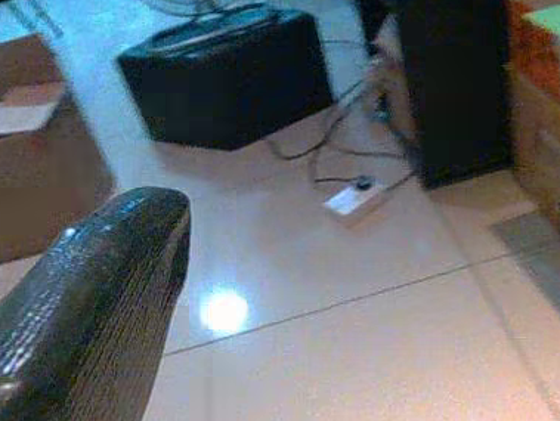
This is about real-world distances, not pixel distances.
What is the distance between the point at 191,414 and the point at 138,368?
0.97 meters

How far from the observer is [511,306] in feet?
3.16

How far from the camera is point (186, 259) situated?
0.348ft

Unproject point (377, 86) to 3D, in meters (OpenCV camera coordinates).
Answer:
(0.226, -0.287, 1.370)

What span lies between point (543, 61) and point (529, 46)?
0.160ft

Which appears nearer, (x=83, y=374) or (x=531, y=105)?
(x=83, y=374)

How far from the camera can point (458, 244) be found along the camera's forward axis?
109.3cm

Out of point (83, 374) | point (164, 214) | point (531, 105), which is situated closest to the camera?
point (83, 374)

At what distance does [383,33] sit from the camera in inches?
43.91

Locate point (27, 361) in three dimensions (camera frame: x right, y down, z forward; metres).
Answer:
(-0.025, 0.015, 0.064)

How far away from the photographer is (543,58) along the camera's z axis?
2.974ft

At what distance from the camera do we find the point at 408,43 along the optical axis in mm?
1029

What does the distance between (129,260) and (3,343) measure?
0.059 feet

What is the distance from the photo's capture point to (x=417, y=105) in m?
1.11

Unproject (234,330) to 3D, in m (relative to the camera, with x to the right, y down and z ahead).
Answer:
(-0.079, 0.211, 1.090)

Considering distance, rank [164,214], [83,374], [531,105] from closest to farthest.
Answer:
1. [83,374]
2. [164,214]
3. [531,105]

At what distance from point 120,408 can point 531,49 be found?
39.72 inches

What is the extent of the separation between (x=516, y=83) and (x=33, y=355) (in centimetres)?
109.9

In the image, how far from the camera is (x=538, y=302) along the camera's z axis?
3.143 feet

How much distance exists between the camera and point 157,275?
0.284 ft

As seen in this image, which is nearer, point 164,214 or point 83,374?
point 83,374

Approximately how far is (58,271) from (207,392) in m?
0.99
